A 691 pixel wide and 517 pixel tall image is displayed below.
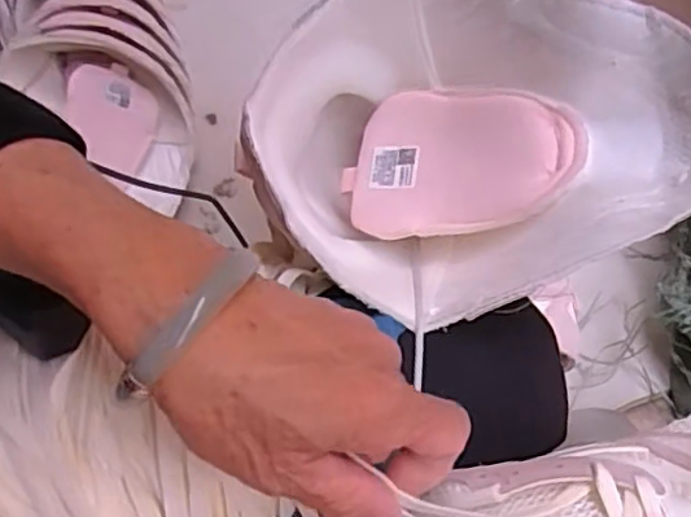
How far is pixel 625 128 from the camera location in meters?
0.35

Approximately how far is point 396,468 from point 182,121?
618 millimetres

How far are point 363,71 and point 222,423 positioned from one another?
22.6 centimetres

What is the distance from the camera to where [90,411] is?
1.055 ft

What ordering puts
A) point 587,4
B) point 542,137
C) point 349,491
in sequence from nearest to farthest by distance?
point 349,491 < point 587,4 < point 542,137

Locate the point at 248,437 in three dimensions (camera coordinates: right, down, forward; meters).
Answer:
(-0.029, 0.057, 0.251)

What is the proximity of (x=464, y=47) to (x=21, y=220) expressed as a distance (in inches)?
8.85

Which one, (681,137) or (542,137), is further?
(542,137)

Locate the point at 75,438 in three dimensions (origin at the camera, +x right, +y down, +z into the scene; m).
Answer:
(-0.102, 0.071, 0.317)

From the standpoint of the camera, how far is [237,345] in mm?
251

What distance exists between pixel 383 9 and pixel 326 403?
221 mm

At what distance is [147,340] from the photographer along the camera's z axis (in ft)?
0.81

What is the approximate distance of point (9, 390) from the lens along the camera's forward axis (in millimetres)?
328

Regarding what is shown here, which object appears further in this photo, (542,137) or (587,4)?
(542,137)

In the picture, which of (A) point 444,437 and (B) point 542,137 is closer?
(A) point 444,437

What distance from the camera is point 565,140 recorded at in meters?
0.36

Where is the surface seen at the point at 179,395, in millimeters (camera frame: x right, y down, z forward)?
(-50, 43, 248)

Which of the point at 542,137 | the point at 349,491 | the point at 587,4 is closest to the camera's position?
the point at 349,491

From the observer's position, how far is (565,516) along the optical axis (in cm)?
29.6

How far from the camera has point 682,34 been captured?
1.041 ft

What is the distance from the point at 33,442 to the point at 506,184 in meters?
0.23

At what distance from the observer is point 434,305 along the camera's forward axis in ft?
1.18

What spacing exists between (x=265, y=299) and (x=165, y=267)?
33 millimetres
